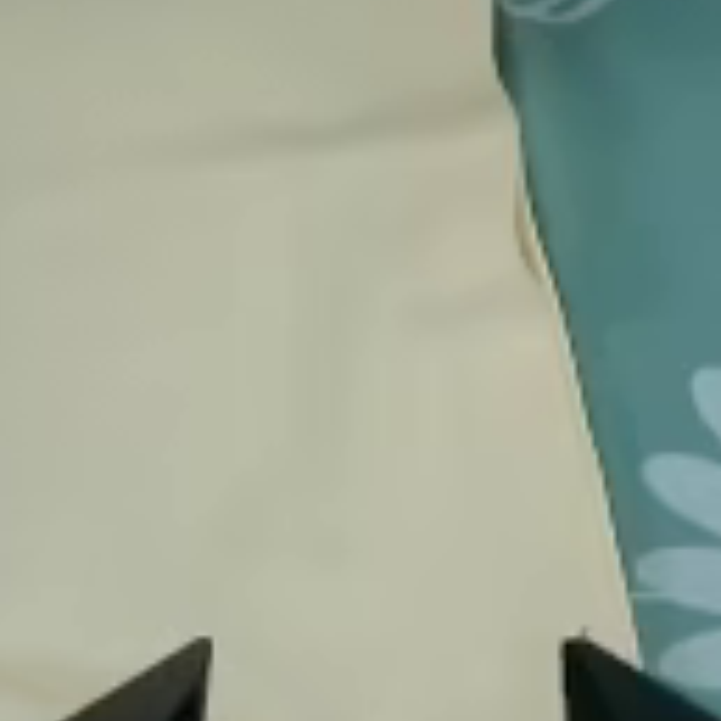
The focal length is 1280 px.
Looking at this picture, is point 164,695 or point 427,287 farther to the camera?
point 427,287

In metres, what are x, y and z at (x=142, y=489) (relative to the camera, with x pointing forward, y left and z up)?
(0.288, 0.049, -0.029)

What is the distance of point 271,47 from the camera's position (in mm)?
259

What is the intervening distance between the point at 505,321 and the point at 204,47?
84 mm

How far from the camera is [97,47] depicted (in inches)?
10.41

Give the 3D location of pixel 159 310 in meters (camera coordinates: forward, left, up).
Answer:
(0.273, 0.043, 0.011)

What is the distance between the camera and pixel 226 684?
0.988ft

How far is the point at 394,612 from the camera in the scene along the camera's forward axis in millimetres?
274

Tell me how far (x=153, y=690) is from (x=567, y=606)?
11.3cm

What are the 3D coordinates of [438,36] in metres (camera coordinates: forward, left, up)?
(0.243, -0.015, 0.060)

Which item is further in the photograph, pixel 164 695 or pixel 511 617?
pixel 511 617

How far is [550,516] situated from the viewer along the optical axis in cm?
25.5

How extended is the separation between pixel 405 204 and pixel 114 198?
6.4cm

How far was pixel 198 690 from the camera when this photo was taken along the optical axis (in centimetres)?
17.5

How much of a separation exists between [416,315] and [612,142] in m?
0.051

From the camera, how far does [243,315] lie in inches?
10.44

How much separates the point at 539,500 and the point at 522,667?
0.125 feet

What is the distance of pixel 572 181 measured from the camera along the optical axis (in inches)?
9.47

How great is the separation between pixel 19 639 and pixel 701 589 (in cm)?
16.8

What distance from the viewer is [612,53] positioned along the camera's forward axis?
9.01 inches
